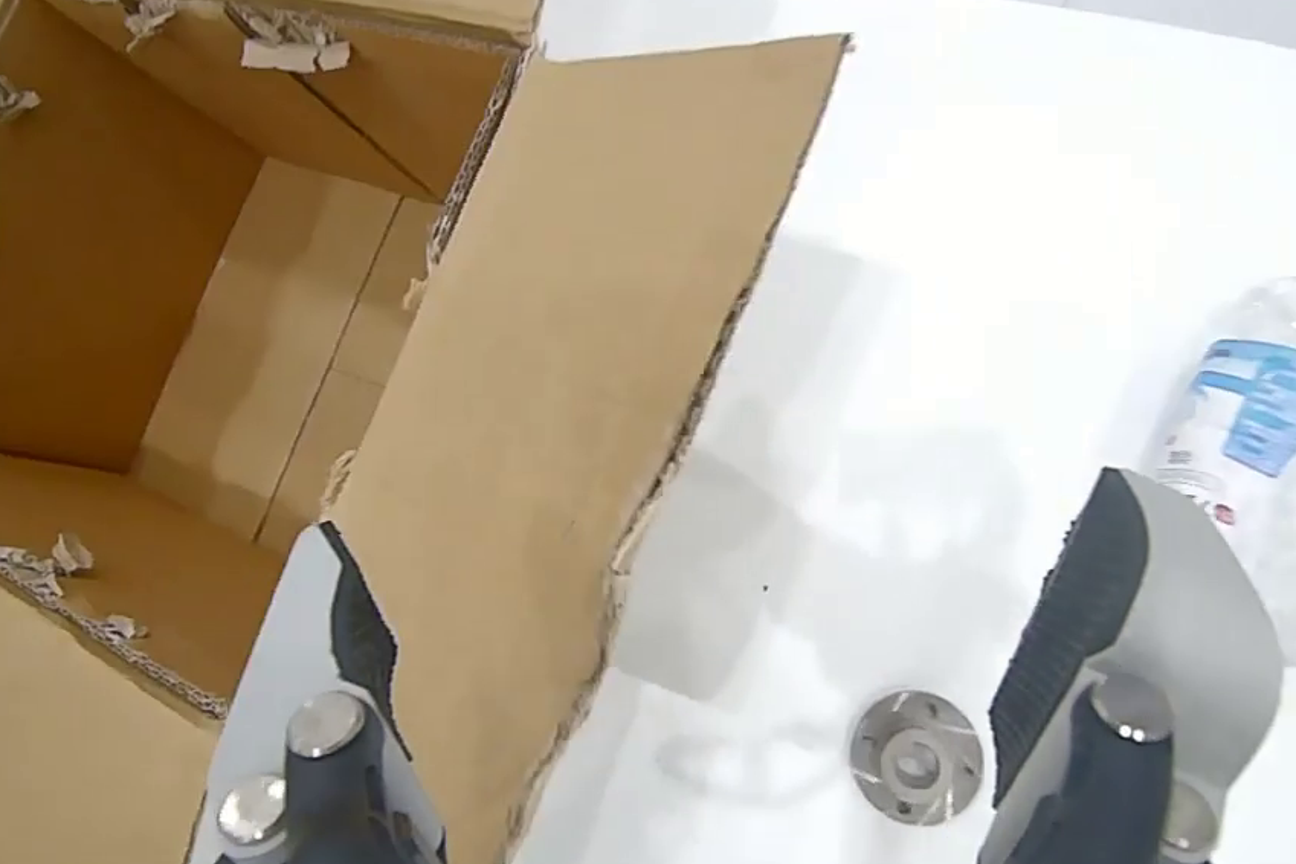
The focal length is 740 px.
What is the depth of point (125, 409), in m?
0.429
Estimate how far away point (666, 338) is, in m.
0.172
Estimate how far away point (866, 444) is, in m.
0.350
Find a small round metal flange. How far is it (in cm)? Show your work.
Position in the image: (915, 765)
Endpoints: (867, 802), (964, 717)
Span in pixels = √((964 − 867)² + (802 − 717)²) = 129 px
True span ≈ 5.5 cm
Depth = focal length × true span ÷ span in pixels = 740 × 5.5 ÷ 129 = 31.6 cm
